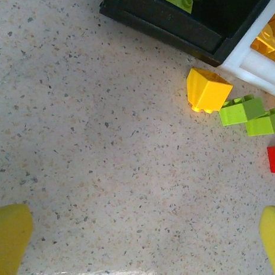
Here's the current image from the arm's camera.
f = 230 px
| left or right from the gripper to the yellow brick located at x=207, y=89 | right |
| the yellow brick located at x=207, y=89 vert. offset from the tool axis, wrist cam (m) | 0.01 up |
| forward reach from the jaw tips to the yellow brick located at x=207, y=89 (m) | 0.14 |
